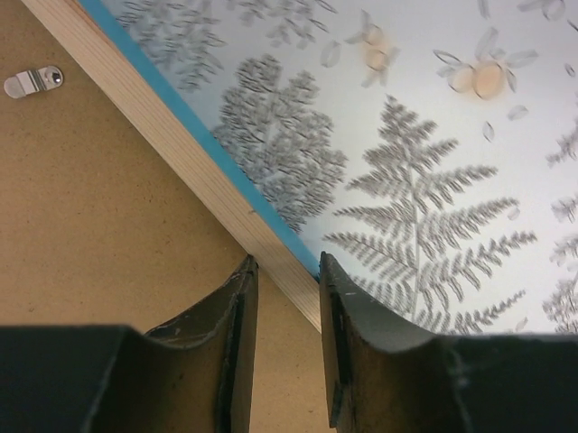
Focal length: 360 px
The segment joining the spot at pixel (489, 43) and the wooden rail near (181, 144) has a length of 12.0 cm.
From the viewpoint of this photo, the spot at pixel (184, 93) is 14.1 cm away.
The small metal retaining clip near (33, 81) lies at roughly 13.1 cm from the camera.
